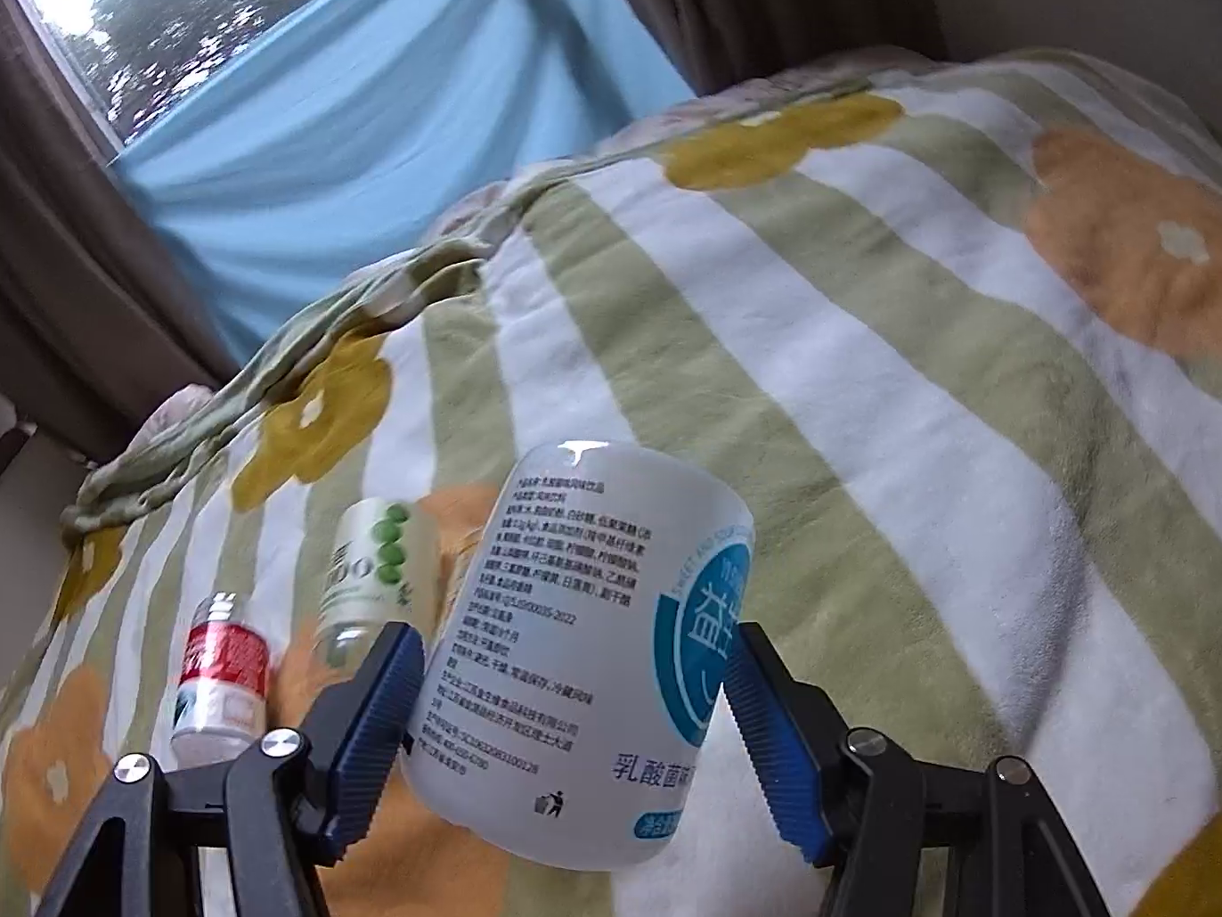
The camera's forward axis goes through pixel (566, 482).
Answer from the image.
Give me the signed offset of the white cup from the camera along each of the axes x right, y down, z forward, in inches. [0.0, 1.3, 3.2]
x, y, z in inches of the red label relative to the camera (x right, y down, z forward)? [-8.7, 4.0, 11.4]
